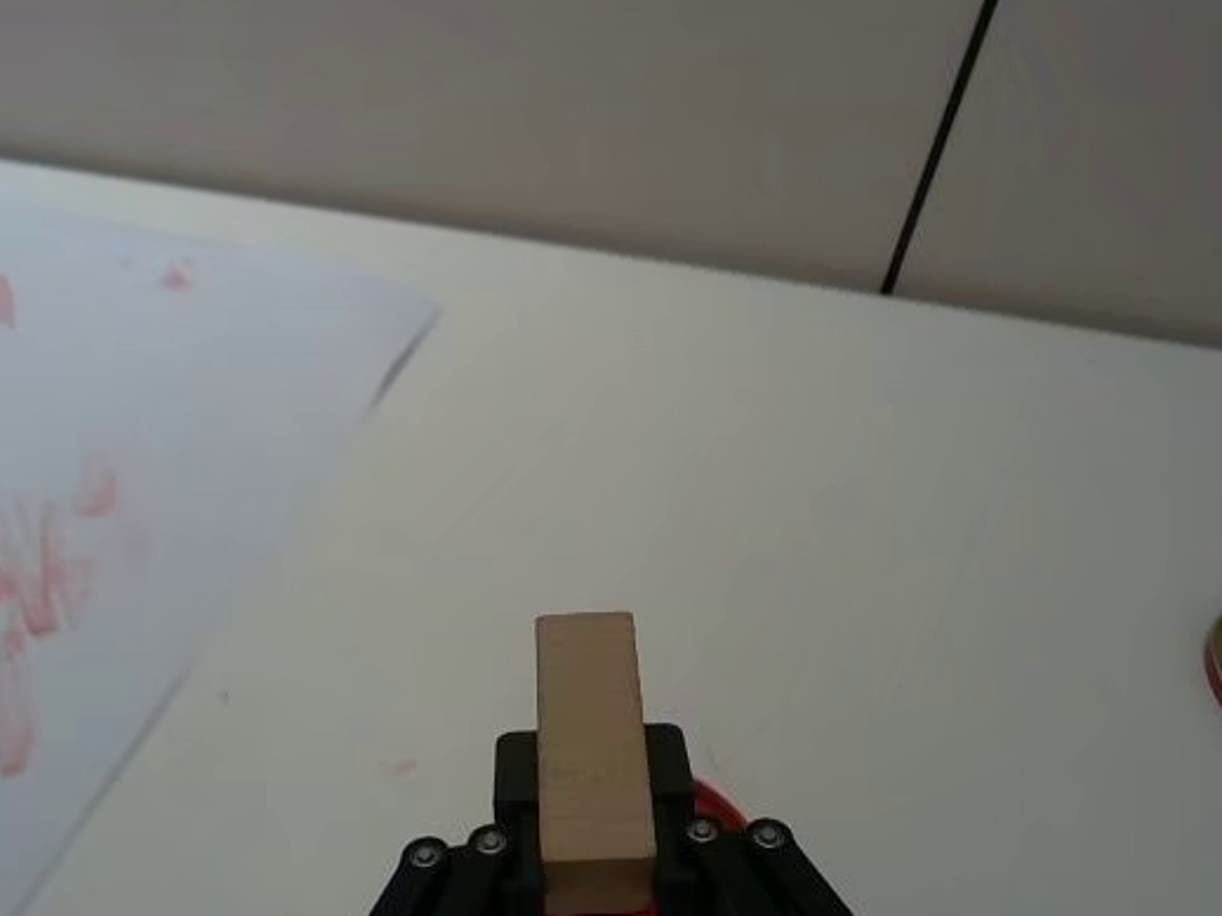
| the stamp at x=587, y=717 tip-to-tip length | 5.2 cm |
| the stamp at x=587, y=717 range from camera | 16.1 cm |
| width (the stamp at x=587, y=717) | 1.9 cm |
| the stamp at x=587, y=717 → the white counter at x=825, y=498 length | 14.4 cm |
